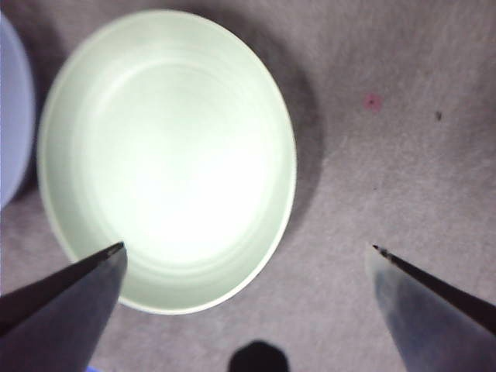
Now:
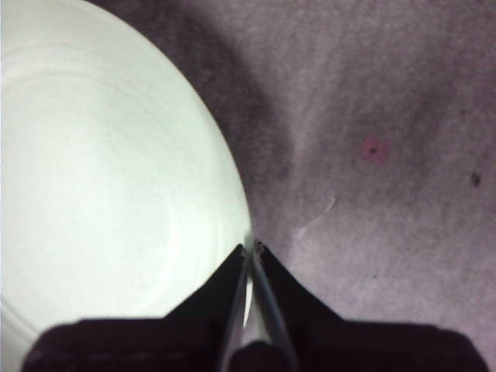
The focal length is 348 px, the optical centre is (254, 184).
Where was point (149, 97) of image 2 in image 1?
[226, 76]
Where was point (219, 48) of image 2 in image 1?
[272, 44]
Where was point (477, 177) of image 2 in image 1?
[440, 114]
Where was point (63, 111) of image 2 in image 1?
[169, 89]
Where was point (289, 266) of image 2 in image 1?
[316, 188]
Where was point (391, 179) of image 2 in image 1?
[384, 120]
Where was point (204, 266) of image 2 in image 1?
[257, 191]
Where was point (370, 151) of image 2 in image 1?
[369, 102]
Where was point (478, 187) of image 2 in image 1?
[441, 120]
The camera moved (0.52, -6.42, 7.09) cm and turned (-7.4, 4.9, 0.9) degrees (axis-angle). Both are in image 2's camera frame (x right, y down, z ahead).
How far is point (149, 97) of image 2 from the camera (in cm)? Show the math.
In image 1: (226, 76)
Lens distortion: small
With the camera's turn undone = (226, 76) rotated by (7.4, -4.9, -0.9) degrees = (191, 24)
Disparity in y = 24 - 97 = -73 px
Pixels from centre = 24 - 184 = -160 px
Depth = (focal length × move down - pixels from centre × move ahead) / disparity = (348 × (-6.42) - (-160) × 7.09) / (-73) = (-2234.16 - (-1134.4)) / (-73) = -1099.76 / (-73) = 15.1 cm
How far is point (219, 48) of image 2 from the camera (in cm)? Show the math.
In image 1: (272, 44)
Lens distortion: small
With the camera's turn undone = (272, 44) rotated by (7.4, -4.9, -0.9) degrees = (240, -11)
Disparity in y = -11 - 48 = -59 px
Pixels from centre = -11 - 184 = -195 px
Depth = (focal length × move down - pixels from centre × move ahead) / disparity = (348 × (-6.42) - (-195) × 7.09) / (-59) = (-2234.16 - (-1382.55)) / (-59) = -851.61 / (-59) = 14.4 cm
